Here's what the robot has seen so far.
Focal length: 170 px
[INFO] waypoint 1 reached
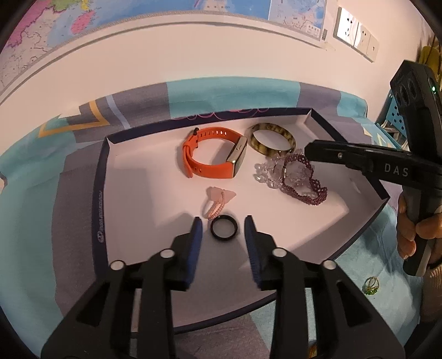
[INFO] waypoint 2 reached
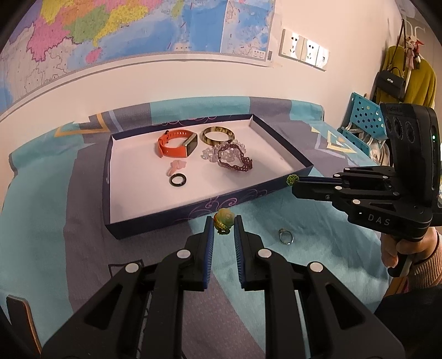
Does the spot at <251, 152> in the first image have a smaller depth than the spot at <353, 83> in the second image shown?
Yes
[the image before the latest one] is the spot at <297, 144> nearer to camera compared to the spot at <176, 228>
No
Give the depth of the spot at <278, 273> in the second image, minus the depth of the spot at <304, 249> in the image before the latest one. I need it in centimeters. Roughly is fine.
-6 cm
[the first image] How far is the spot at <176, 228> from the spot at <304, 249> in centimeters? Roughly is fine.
About 11 cm
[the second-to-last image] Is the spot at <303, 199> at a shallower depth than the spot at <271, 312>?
No
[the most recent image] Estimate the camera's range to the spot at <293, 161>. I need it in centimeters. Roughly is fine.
About 28 cm
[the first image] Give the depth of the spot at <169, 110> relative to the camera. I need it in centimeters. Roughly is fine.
About 23 cm
